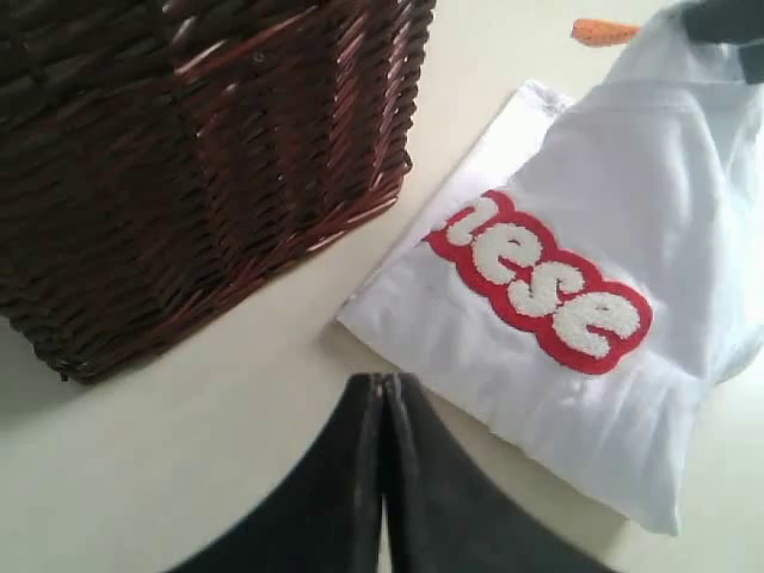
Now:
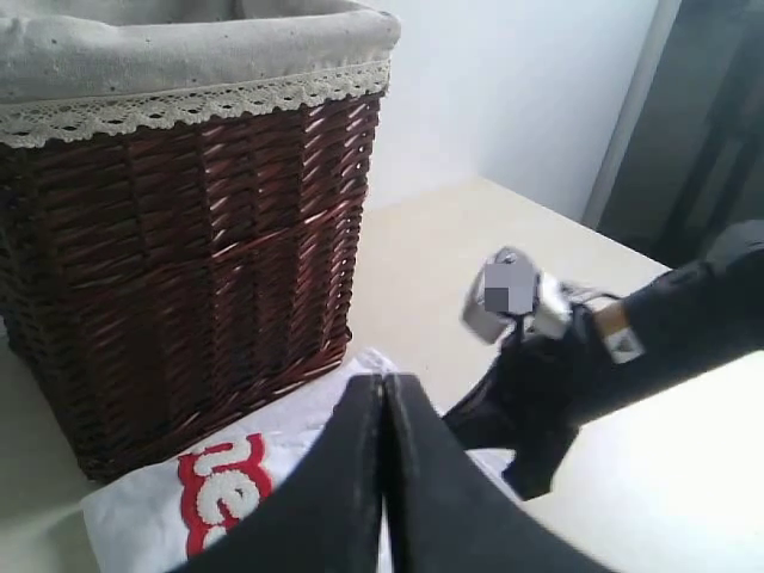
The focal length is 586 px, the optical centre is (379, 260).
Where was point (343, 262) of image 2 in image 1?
[404, 59]
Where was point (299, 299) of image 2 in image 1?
[337, 125]
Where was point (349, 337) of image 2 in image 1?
[408, 166]
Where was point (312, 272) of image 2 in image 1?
[357, 83]
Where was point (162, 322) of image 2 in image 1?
[111, 189]
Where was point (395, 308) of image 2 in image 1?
[468, 115]
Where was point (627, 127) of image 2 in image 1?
out of view
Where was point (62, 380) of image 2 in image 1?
out of view
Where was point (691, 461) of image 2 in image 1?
out of view
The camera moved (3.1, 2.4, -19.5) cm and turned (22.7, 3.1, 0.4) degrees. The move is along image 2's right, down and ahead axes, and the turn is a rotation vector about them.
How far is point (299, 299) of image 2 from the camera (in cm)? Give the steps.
In image 1: (337, 125)
Lens distortion: small
Corrected for the turn = (337, 125) rotated by (-22.7, -3.1, -0.4) degrees = (305, 361)
Parallax in y = 361 - 299 = 62 px
Pixels from centre = 361 - 260 = 101 px
Depth = (focal length * move down - pixels from centre * move ahead) / parallax = (586 * 2.4 - 101 * (-19.5)) / 62 = (1406.4 - (-1969.5)) / 62 = 3375.9 / 62 = 54.5 cm
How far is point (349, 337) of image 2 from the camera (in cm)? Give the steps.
In image 1: (408, 166)
Lens distortion: small
Corrected for the turn = (408, 166) rotated by (-22.7, -3.1, -0.4) degrees = (376, 402)
Parallax in y = 402 - 337 = 65 px
Pixels from centre = 402 - 260 = 142 px
Depth = (focal length * move down - pixels from centre * move ahead) / parallax = (586 * 2.4 - 142 * (-19.5)) / 65 = (1406.4 - (-2769)) / 65 = 4175.4 / 65 = 64.2 cm
